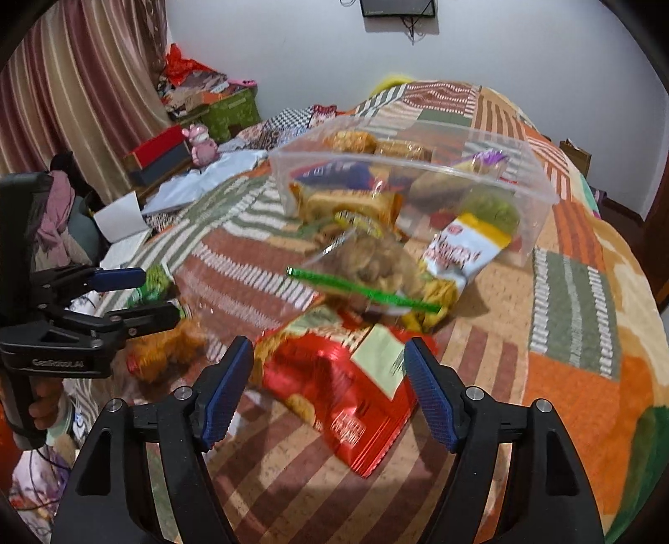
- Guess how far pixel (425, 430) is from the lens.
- ~102 millimetres.
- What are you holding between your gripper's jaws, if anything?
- Nothing is held
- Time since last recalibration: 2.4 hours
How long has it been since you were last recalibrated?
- It has been 2.4 hours since the last recalibration.
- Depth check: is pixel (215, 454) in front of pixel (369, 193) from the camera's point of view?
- Yes.
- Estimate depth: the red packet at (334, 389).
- ~105 millimetres.
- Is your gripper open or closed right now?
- Your gripper is open, with its two jaws spread apart.
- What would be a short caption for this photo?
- Snack packets and a plastic tub on a patterned bedspread
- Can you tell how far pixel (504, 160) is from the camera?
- ~148 millimetres.
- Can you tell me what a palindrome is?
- A palindrome is a word or phrase that reads the same forwards and backwards, such as 'level'.
